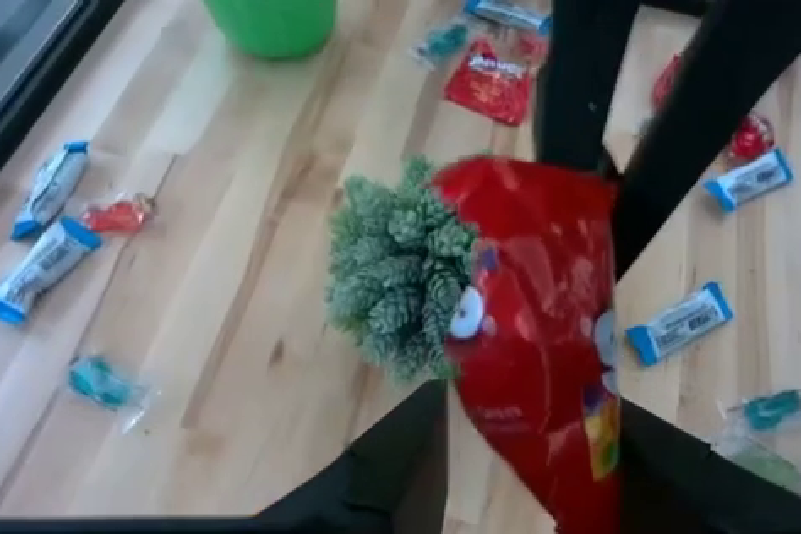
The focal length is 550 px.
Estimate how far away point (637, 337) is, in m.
0.426
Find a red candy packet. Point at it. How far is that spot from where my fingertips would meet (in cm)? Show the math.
Where the fingertips would meet: at (513, 405), depth ≈ 11.0 cm
Red candy packet: at (531, 343), depth ≈ 6.9 cm
Forward = object depth - fingertip depth = 6.9 - 11.0 = -4.1 cm
Right of the fingertips ≈ -0.1 cm
Down from the fingertips ≈ -1.5 cm
Total distance = sqrt(forward^2 + right^2 + down^2) = sqrt((-4.1)^2 + (-0.1)^2 + (-1.5)^2) = 4.4 cm
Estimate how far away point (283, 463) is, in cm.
37.7
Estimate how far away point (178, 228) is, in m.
0.444
